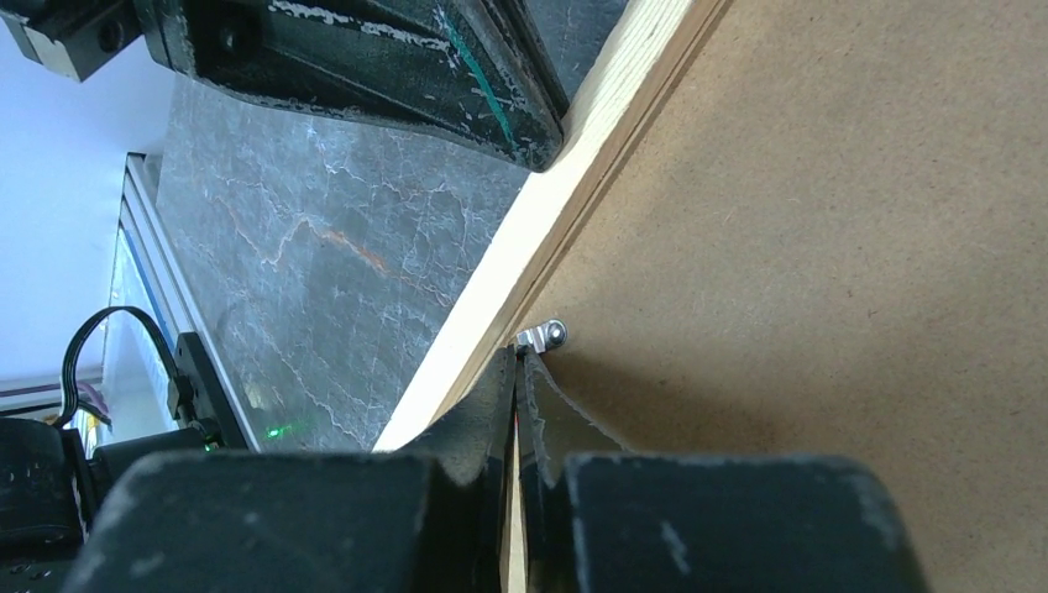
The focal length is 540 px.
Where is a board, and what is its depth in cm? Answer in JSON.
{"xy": [660, 33], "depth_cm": 11.1}
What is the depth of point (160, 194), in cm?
42.1
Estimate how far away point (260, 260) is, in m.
0.301
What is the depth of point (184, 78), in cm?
36.5
